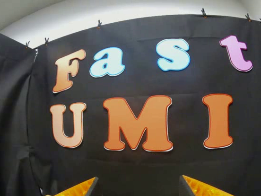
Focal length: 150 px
Input: Guess how far the spot at pixel [107, 90] is from the lens.
Output: Approx. 0.90 m.
Input: Find the distance between the spot at pixel [39, 63] and the spot at pixel [107, 90].
Output: Approx. 0.80 m.
Input: How far does the spot at pixel [244, 76] lie from the point of view of this shot?
Output: Approx. 0.70 m.
Input: Can you tell how far the spot at pixel [188, 73] is from the camera?
Output: Approx. 0.80 m.
Input: What's the as-the-crow-flies distance from the spot at pixel [188, 73] to the spot at pixel [129, 186]?
Output: Approx. 0.78 m.
Input: Can you estimate how far the spot at pixel [177, 96] is from the spot at pixel [244, 76]?
Output: Approx. 0.43 m.
